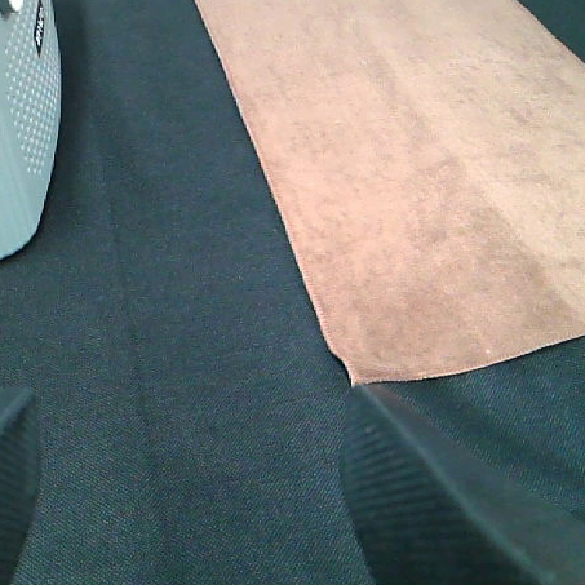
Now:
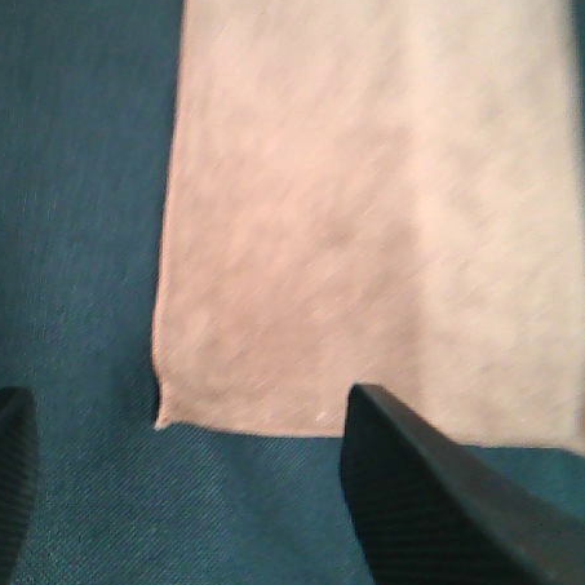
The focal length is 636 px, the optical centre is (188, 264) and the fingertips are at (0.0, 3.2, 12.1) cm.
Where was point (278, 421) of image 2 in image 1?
[452, 363]
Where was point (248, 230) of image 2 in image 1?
[363, 258]
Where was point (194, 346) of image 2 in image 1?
[358, 337]
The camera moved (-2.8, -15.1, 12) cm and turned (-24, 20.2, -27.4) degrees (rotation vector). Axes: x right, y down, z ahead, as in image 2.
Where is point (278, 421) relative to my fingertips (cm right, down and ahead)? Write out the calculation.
Match in image 1: (452, 363)
Lens distortion: small
With the camera's turn undone = (452, 363) rotated by (24, -20.2, 27.4) degrees = (211, 154)
Parallax in y = 154 - 421 = -267 px
Pixels from centre = 154 - 264 = -110 px
Depth = (focal length * move down - pixels from centre * move ahead) / parallax = (636 * (-15.1) - (-110) * 12) / (-267) = (-9603.6 - (-1320)) / (-267) = -8283.6 / (-267) = 31.0 cm
Right of the camera = (x - centre x) * depth / focal length = (278 - 188) * 31.0 / 636 = 4.4 cm
Down from the camera = (y - centre y) * depth / focal length = (421 - 264) * 31.0 / 636 = 7.7 cm
From the fingertips = (right, down, depth) - fingertips = (4.4, 7.7, 31.0) - (0.0, 3.2, 12.1) = (4.4, 4.5, 18.9) cm
Between the fingers? no
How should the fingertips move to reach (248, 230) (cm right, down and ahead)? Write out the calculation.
Match in image 1: (363, 258)
Lens distortion: small
With the camera's turn undone = (363, 258) rotated by (24, -20.2, 27.4) degrees = (193, 21)
Parallax in y = 21 - 230 = -209 px
Pixels from centre = 21 - 264 = -243 px
Depth = (focal length * move down - pixels from centre * move ahead) / parallax = (636 * (-15.1) - (-243) * 12) / (-209) = (-9603.6 - (-2916)) / (-209) = -6687.6 / (-209) = 32.0 cm
Right of the camera = (x - centre x) * depth / focal length = (248 - 188) * 32.0 / 636 = 3.0 cm
Down from the camera = (y - centre y) * depth / focal length = (230 - 264) * 32.0 / 636 = -1.7 cm
From the fingertips = (right, down, depth) - fingertips = (3.0, -1.7, 32.0) - (0.0, 3.2, 12.1) = (3.0, -4.9, 19.9) cm
Between the fingers? no
